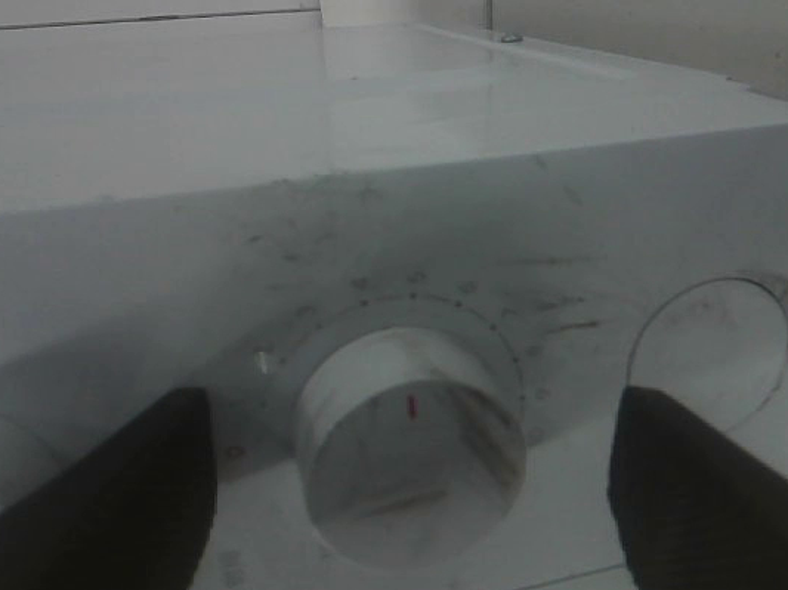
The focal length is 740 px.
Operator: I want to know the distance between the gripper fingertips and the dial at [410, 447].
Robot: 0.5cm.
